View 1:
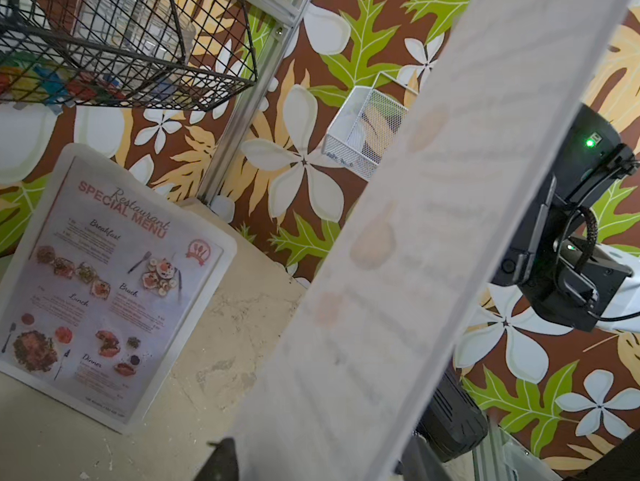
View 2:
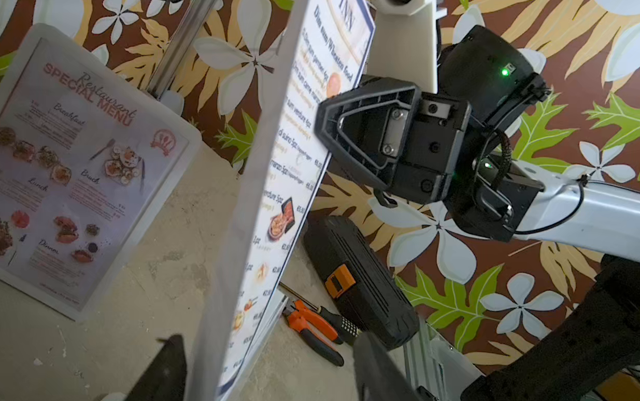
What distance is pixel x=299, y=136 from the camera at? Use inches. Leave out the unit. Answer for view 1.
30.0

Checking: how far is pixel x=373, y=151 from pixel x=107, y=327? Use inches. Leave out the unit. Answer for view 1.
21.1

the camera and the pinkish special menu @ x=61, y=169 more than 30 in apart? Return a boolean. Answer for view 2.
false

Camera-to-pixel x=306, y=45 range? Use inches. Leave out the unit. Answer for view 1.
28.0

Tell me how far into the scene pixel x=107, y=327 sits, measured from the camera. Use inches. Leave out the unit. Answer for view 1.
13.8

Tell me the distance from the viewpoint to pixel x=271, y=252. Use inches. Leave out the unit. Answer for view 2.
6.2

